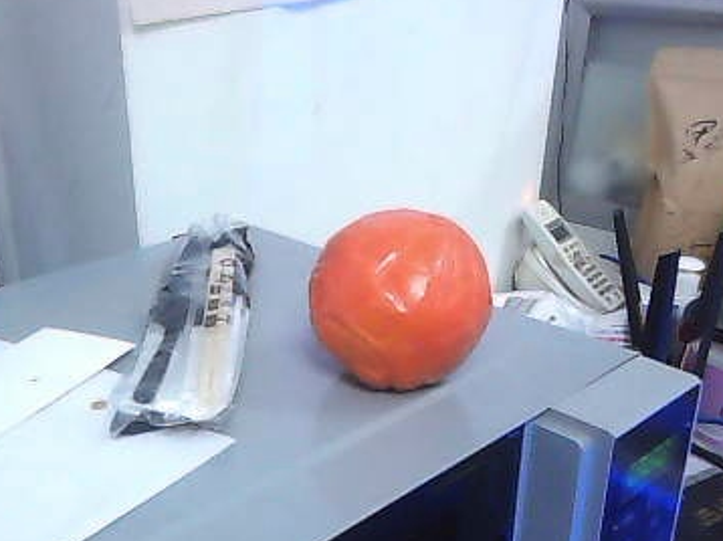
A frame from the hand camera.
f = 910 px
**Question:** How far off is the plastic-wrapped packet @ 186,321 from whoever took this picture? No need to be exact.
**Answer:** 0.42 metres

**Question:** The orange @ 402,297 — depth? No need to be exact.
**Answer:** 0.35 metres

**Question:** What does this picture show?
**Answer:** A round orange object and a clear plastic packet sit on a grey surface with some white papers, with a cordless phone and a brown paper bag in the background.

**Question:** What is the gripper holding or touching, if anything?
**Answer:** Nothing; no gripper is visible.

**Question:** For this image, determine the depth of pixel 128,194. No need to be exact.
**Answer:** 0.68 metres

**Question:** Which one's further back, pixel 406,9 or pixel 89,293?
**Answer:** pixel 406,9

